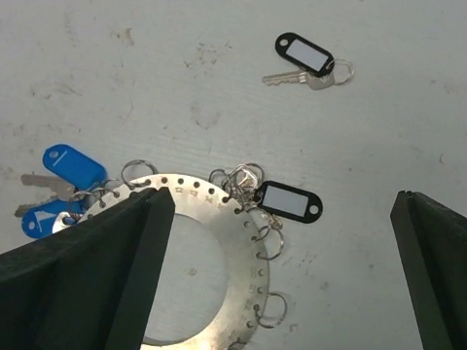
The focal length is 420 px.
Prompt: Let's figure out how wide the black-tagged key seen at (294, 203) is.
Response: around 0.022 metres

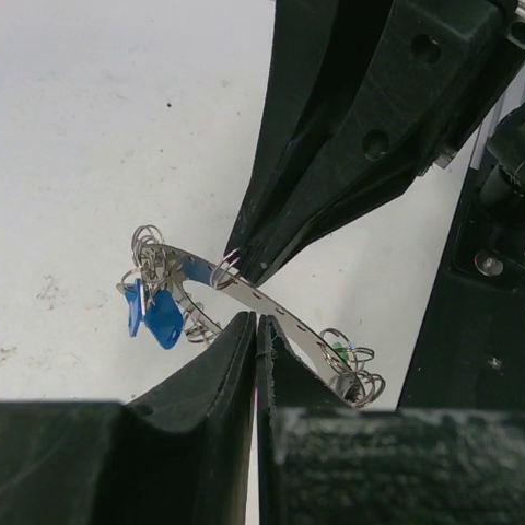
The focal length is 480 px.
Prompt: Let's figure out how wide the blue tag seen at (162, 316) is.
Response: around 0.019 metres

